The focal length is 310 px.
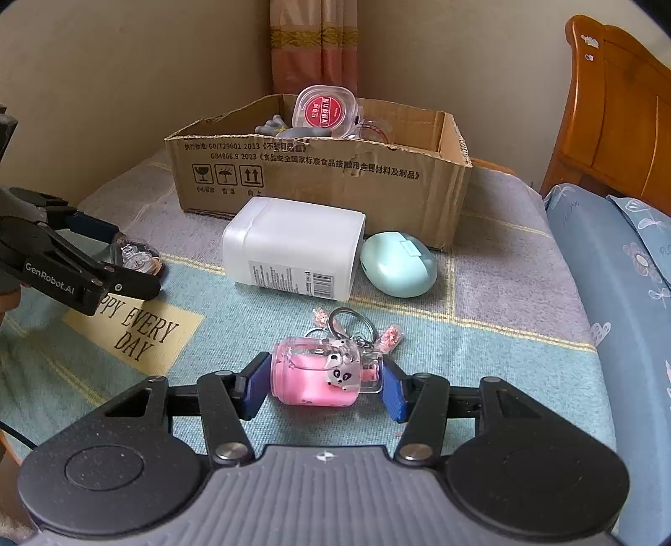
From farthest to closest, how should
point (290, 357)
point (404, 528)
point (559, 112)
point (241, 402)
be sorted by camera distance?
1. point (559, 112)
2. point (290, 357)
3. point (241, 402)
4. point (404, 528)

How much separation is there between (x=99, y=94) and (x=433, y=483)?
561mm

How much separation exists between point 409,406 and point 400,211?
16.0 centimetres

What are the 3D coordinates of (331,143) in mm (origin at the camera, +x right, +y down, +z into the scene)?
(5, -99, 199)

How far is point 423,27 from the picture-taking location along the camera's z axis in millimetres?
715

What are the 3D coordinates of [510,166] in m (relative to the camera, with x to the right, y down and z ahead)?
(0.672, -0.437, 0.923)

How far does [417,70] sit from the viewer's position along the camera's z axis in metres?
0.826

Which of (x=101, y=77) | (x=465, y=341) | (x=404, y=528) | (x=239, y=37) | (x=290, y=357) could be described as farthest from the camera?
(x=239, y=37)

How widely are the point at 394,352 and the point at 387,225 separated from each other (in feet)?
0.331

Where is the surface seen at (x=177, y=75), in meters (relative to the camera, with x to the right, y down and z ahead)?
(-0.280, -0.408, 0.453)

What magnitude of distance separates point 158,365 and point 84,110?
425mm

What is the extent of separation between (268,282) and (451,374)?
0.402 ft

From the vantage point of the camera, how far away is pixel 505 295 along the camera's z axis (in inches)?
8.21

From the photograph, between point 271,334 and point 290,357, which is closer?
point 290,357

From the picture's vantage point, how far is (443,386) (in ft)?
0.285

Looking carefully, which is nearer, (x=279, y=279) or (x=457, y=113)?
(x=279, y=279)

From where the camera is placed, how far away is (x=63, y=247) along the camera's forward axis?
0.138 meters

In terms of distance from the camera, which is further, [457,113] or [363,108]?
[457,113]

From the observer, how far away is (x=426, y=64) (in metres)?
0.804

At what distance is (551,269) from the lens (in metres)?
0.234

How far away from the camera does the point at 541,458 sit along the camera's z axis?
0.150 ft

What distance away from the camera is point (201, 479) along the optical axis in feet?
0.155

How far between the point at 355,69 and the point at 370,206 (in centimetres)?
76.1
